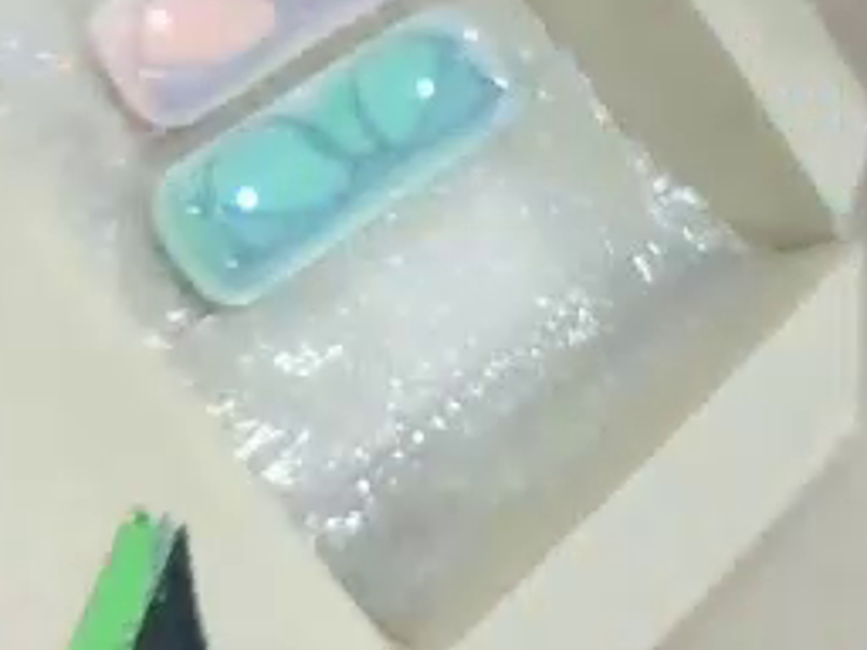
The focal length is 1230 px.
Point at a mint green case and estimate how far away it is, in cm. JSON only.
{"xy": [269, 194], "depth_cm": 46.3}
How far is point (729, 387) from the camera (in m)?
0.445
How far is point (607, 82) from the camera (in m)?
0.559
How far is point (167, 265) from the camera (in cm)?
47.5
